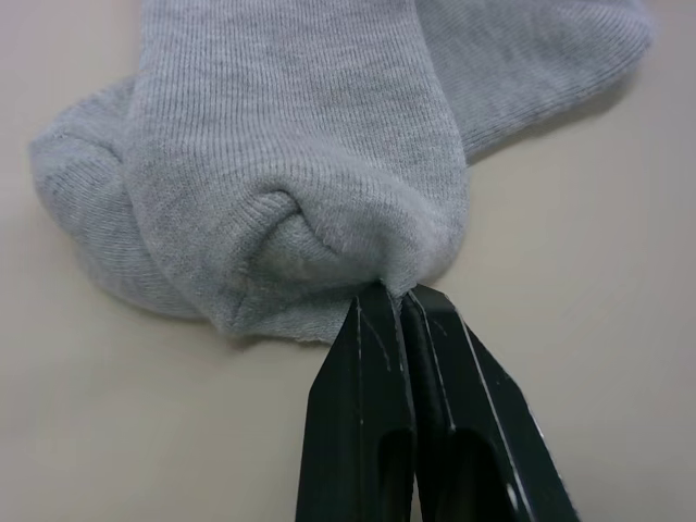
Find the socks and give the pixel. (305, 140)
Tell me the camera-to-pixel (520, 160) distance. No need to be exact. That's 0.10 m.
